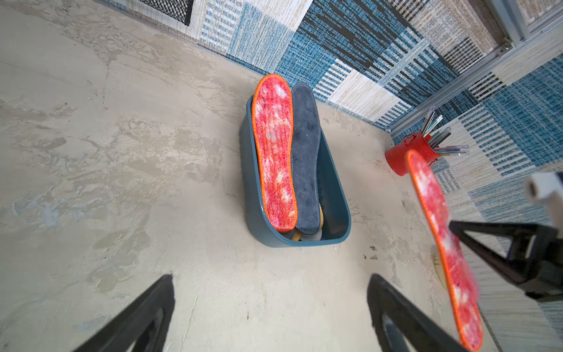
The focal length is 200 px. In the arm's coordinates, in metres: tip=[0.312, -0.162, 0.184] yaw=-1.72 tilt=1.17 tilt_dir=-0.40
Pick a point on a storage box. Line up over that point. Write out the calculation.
Storage box: pixel (251, 210)
Going straight down, the gripper lands at: (194, 305)
Gap right in the image ≈ 0.045 m
Gap up in the image ≈ 0.102 m
Image right, in the arm's axes = (cos(yaw), sin(yaw)) = (cos(-1.72), sin(-1.72)) = (-0.149, -0.989)
Image up, in the arm's axes = (-sin(yaw), cos(yaw)) = (0.989, -0.149)
Move = gap right × image right + gap up × image up = 0.045 × (-0.149, -0.989) + 0.102 × (0.989, -0.149) = (0.094, -0.060) m
Goal = tip + move = (0.312, -0.162) + (0.094, -0.060) = (0.406, -0.222) m
Length of the move = √(0.094² + (-0.060)²) = 0.112 m
Lined up to begin with (within 0.02 m)? 0.112 ≥ 0.02, so no
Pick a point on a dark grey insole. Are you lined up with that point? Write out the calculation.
Dark grey insole: pixel (306, 158)
Going straight down, the gripper lands at: (194, 305)
Gap right in the image ≈ 0.136 m
Gap up in the image ≈ 0.206 m
Image right, in the arm's axes = (cos(yaw), sin(yaw)) = (cos(-1.72), sin(-1.72)) = (-0.149, -0.989)
Image up, in the arm's axes = (-sin(yaw), cos(yaw)) = (0.989, -0.149)
Move = gap right × image right + gap up × image up = 0.136 × (-0.149, -0.989) + 0.206 × (0.989, -0.149) = (0.183, -0.165) m
Goal = tip + move = (0.312, -0.162) + (0.183, -0.165) = (0.495, -0.327) m
Length of the move = √(0.183² + (-0.165)²) = 0.246 m
Lined up (within 0.02 m)? 0.246 ≥ 0.02, so no
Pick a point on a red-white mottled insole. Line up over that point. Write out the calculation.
Red-white mottled insole: pixel (274, 158)
Going straight down, the gripper lands at: (194, 305)
Gap right in the image ≈ 0.066 m
Gap up in the image ≈ 0.175 m
Image right, in the arm's axes = (cos(yaw), sin(yaw)) = (cos(-1.72), sin(-1.72)) = (-0.149, -0.989)
Image up, in the arm's axes = (-sin(yaw), cos(yaw)) = (0.989, -0.149)
Move = gap right × image right + gap up × image up = 0.066 × (-0.149, -0.989) + 0.175 × (0.989, -0.149) = (0.163, -0.091) m
Goal = tip + move = (0.312, -0.162) + (0.163, -0.091) = (0.475, -0.253) m
Length of the move = √(0.163² + (-0.091)²) = 0.187 m
Lined up to begin with (within 0.02 m)? 0.187 ≥ 0.02, so no
